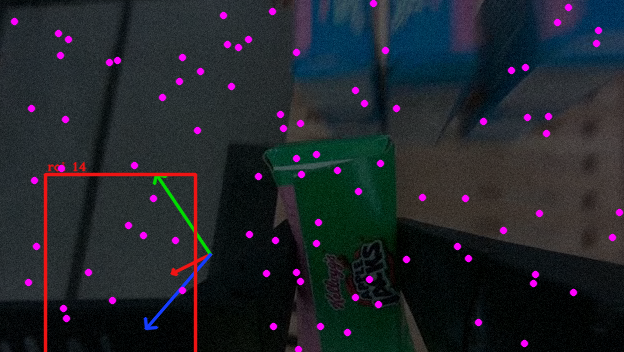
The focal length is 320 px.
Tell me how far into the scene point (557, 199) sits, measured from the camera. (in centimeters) 23.1 cm
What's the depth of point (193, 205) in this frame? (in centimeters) 143.9 cm
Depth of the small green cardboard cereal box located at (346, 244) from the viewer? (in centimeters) 8.6 cm
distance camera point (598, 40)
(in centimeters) 12.7 cm
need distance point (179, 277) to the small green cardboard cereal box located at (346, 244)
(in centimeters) 149.7 cm
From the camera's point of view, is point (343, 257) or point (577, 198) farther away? point (577, 198)
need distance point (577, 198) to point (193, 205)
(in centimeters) 141.4 cm
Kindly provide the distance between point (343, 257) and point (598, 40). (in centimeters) 13.7 cm
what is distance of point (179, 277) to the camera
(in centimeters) 139.7 cm
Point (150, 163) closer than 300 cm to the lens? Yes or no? yes
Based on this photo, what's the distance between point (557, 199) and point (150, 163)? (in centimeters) 160.4 cm
